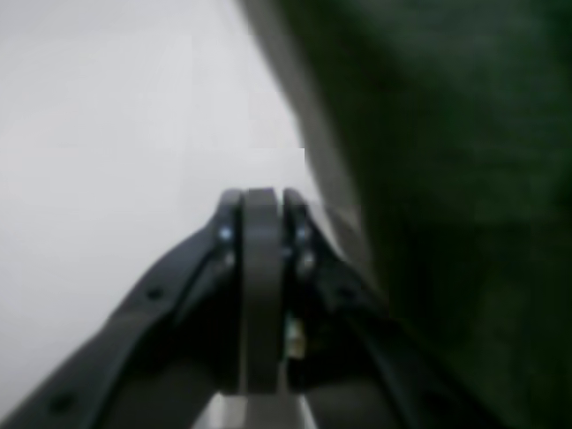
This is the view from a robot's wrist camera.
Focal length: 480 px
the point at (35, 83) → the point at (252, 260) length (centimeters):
7.5
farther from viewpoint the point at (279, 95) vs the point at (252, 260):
point at (279, 95)
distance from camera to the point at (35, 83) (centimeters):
12.0
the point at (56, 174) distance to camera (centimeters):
11.9
